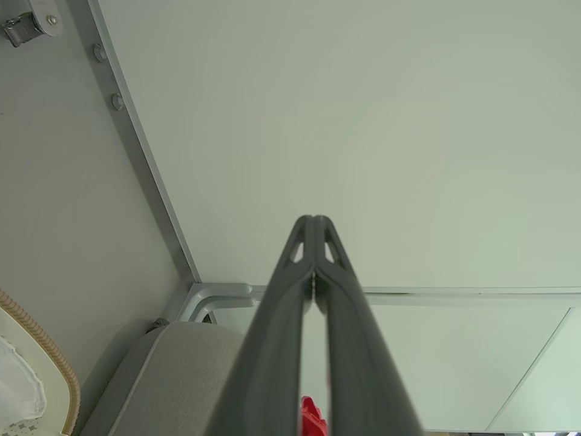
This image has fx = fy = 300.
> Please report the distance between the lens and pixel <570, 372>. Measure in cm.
The depth is 94.9 centimeters.
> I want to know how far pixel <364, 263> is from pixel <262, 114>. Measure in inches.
They're about 18.4 inches apart.
